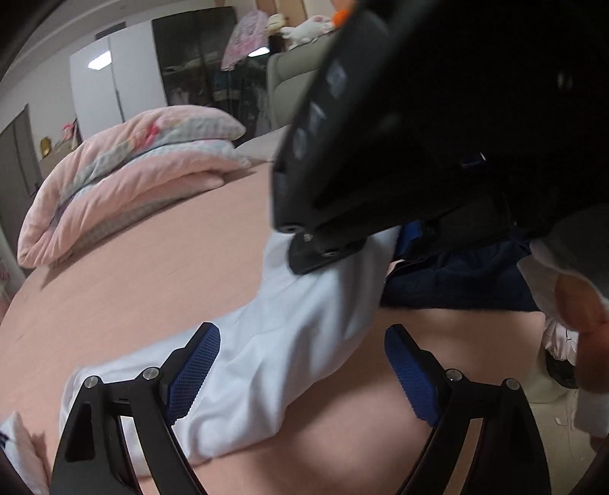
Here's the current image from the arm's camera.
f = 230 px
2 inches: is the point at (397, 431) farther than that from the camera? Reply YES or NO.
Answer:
YES
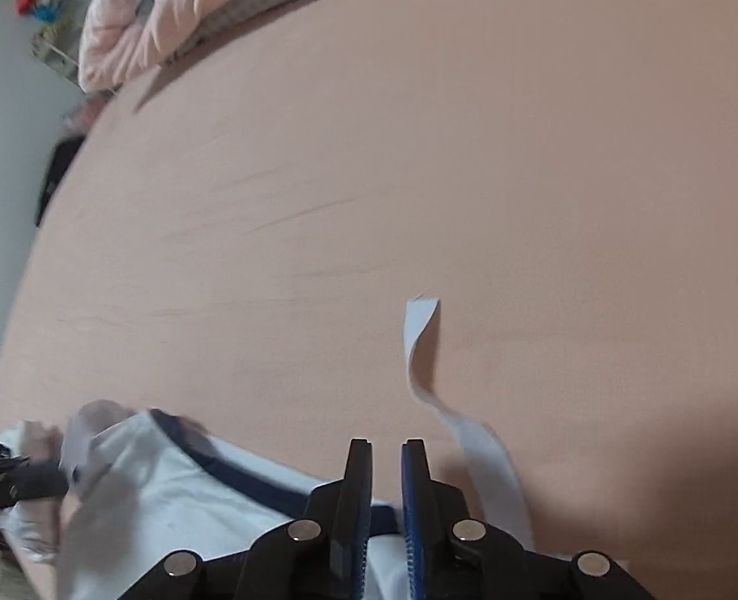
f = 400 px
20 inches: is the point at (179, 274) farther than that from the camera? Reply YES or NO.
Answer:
NO
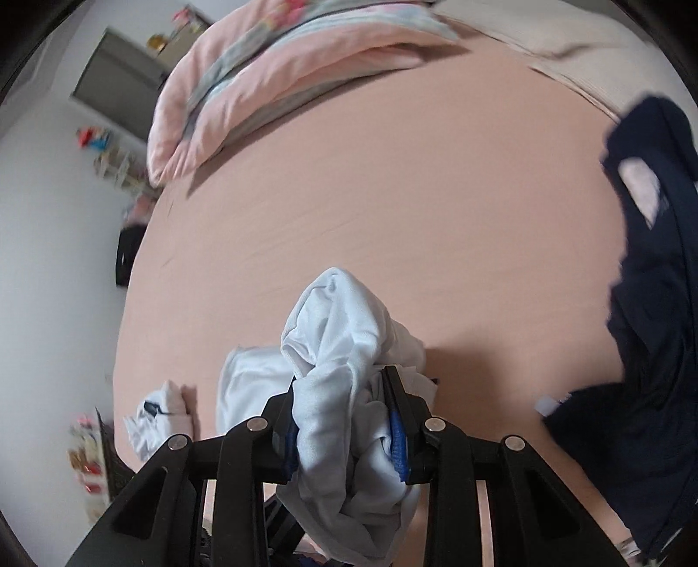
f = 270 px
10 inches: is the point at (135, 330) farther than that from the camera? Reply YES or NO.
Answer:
YES
